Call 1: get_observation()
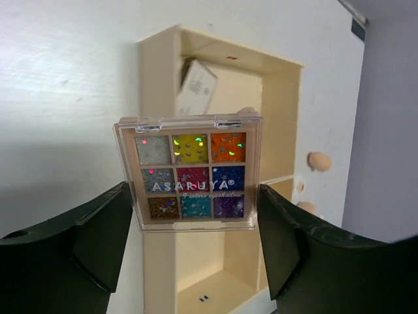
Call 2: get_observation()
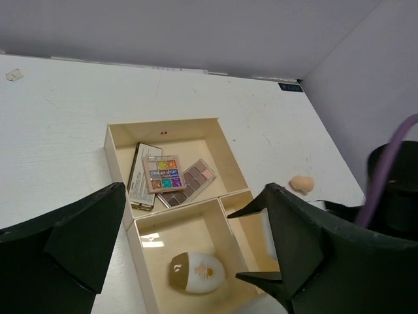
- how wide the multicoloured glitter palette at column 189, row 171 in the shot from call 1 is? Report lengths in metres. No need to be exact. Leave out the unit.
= 0.07
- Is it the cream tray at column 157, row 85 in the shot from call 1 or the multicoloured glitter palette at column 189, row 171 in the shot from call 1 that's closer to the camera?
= multicoloured glitter palette
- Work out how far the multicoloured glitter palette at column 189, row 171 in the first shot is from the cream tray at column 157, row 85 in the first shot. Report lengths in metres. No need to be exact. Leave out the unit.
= 0.15
